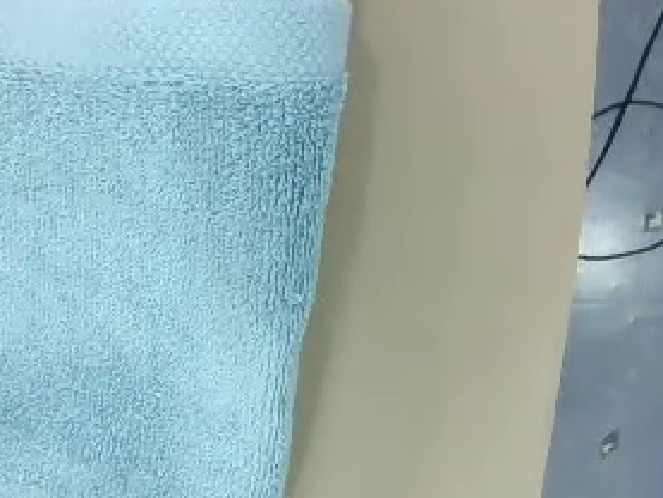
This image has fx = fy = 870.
<question>Could you estimate how far the point at (108, 142) is from the camera, in cm?</question>
<answer>Depth: 21.1 centimetres.</answer>
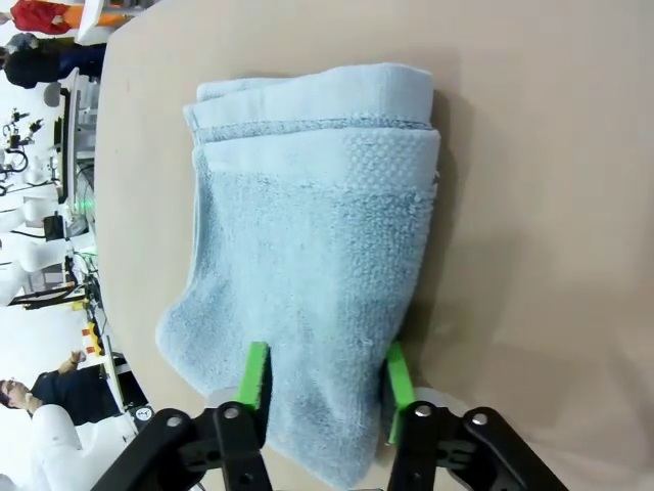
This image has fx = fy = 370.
<question>Could you estimate how far the point at (145, 120) is from the camera, in cm?</question>
<answer>Depth: 35.5 centimetres.</answer>
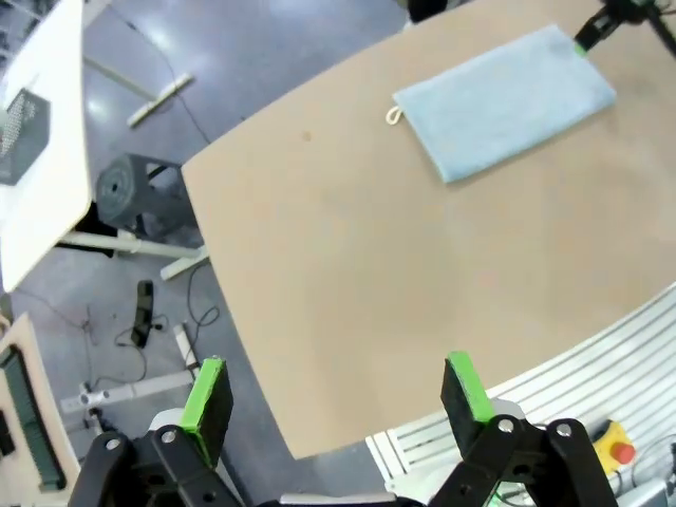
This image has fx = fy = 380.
<question>Could you estimate how far the point at (524, 126) is from the camera, in cm?</question>
<answer>Depth: 52.6 centimetres.</answer>
